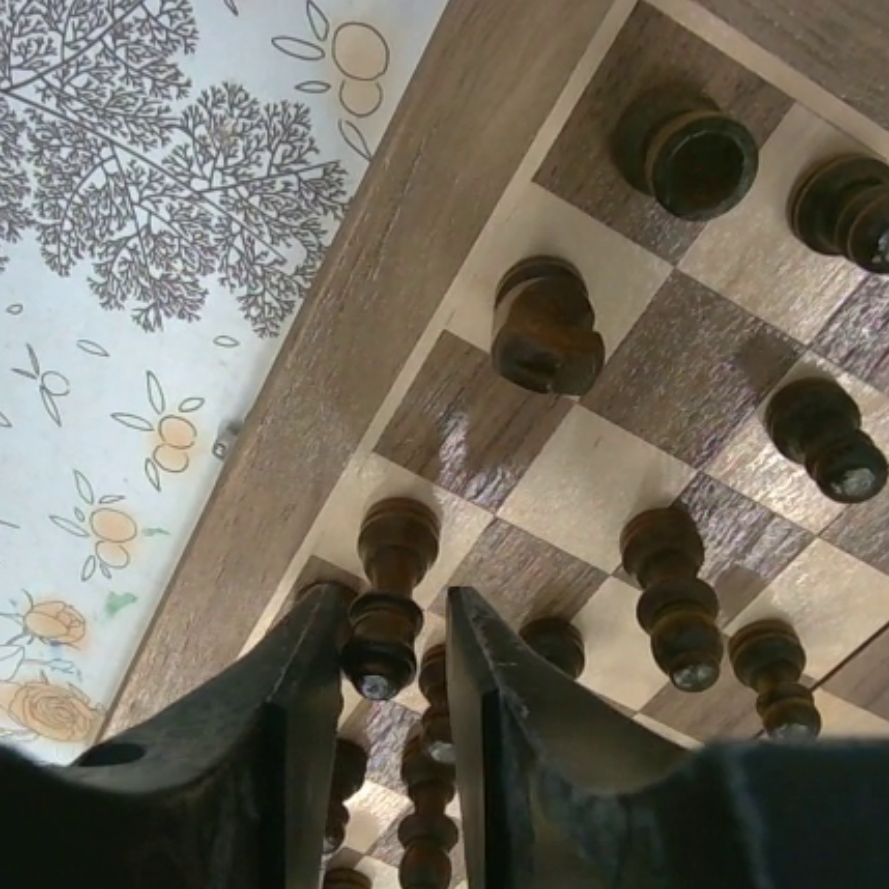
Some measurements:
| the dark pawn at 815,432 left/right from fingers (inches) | right by 2.9 |
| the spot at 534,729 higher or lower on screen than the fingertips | lower |
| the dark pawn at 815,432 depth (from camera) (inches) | 5.5 |
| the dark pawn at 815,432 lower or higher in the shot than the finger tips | higher |
